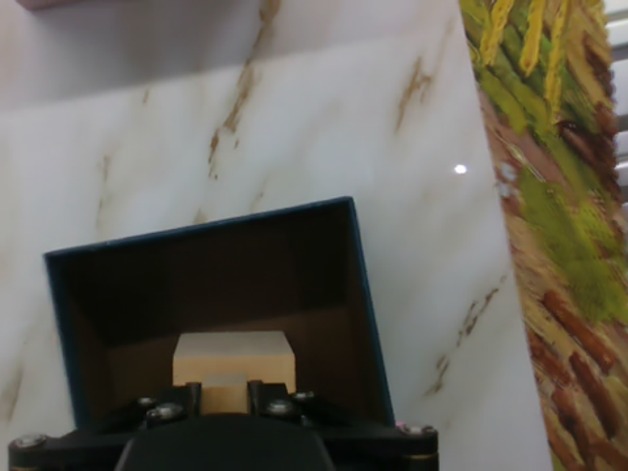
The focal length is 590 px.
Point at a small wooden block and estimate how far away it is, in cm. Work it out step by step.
Position in the image: (254, 353)
Edge pixels: (173, 361), (295, 361)
Size in pixels = 295 − 173 = 122 px
True size ≈ 5.5 cm
Depth = focal length × true size / size in pixels = 590 × 5.5 / 122 = 26.6 cm
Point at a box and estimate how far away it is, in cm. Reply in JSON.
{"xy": [258, 272], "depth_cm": 33.9}
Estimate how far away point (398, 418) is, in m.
0.344
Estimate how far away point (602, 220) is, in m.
0.340
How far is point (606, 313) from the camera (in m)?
0.342
